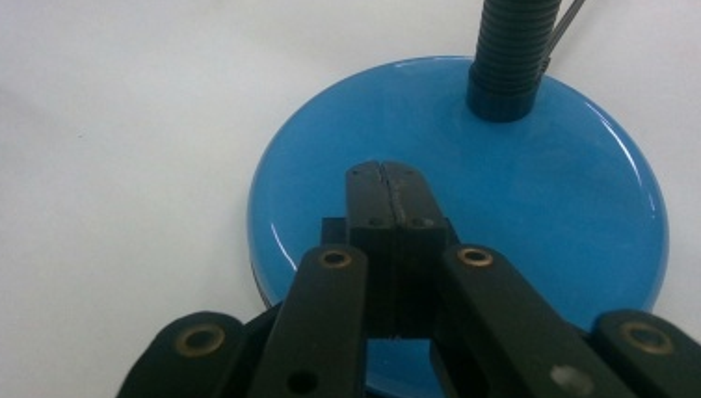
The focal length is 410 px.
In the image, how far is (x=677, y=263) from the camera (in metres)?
0.133

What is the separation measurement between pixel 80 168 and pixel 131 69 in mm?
74

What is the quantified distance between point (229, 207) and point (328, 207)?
2.15 inches

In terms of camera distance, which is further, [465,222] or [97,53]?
[97,53]

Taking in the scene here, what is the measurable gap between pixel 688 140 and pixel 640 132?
17 millimetres

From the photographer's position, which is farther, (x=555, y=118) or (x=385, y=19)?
(x=385, y=19)

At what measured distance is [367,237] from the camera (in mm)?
81

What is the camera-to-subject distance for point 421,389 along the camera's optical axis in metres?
0.105

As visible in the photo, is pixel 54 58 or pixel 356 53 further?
pixel 54 58

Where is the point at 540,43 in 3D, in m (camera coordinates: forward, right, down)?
(0.124, 0.058, -0.048)

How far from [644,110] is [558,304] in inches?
4.61

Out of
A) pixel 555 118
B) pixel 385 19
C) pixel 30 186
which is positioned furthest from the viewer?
pixel 385 19

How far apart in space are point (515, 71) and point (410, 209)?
7.3cm

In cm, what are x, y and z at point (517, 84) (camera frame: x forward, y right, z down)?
(13.3, 5.5, -3.8)

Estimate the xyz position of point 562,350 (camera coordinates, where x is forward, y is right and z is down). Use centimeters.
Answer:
(5.1, 2.7, 1.9)

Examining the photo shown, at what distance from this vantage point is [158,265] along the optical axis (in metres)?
0.153

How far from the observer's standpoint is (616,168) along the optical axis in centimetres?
12.9

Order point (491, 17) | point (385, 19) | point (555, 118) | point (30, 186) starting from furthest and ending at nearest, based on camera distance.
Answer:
point (385, 19)
point (30, 186)
point (555, 118)
point (491, 17)

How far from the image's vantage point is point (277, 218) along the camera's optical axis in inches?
5.14

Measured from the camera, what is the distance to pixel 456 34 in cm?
21.4

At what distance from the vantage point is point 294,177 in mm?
139

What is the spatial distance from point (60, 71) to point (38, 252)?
13.2 centimetres

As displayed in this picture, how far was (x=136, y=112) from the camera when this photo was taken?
0.208 metres
